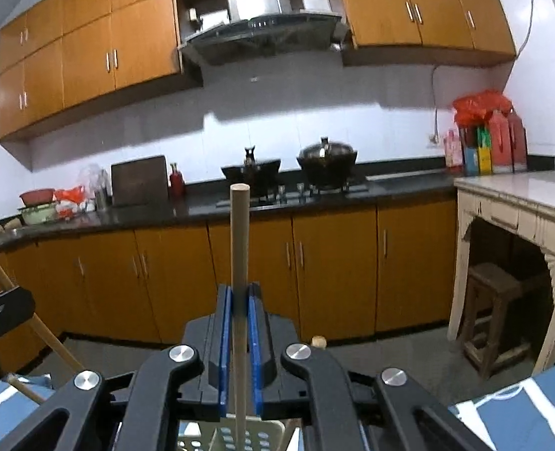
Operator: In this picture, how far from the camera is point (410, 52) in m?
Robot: about 1.42 m
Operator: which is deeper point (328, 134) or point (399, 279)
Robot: point (328, 134)
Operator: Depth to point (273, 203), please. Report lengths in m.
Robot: about 1.36 m
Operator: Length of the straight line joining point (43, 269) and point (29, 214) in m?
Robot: about 0.53 m
